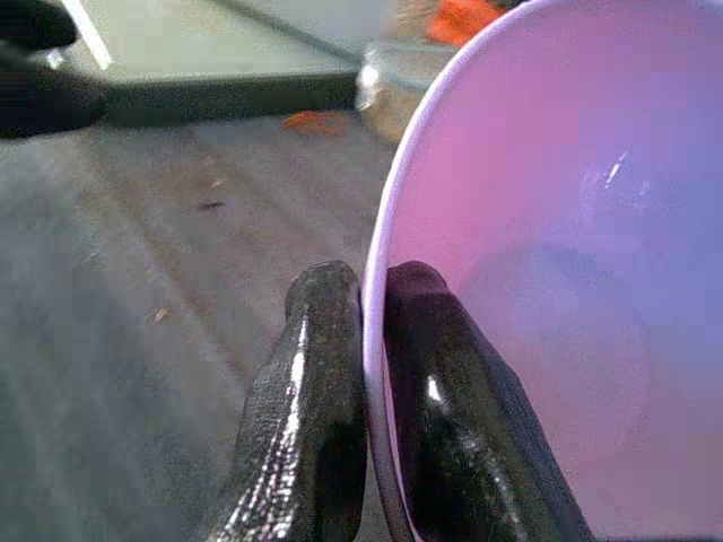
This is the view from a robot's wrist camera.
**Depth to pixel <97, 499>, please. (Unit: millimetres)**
approx. 120 millimetres

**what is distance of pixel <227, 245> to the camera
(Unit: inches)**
approx. 7.7 inches

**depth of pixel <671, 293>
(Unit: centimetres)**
approx. 13.8 centimetres

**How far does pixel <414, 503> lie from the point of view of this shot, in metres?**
approx. 0.064 metres

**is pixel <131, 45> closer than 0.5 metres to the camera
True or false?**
true

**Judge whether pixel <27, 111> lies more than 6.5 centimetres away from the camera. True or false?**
true

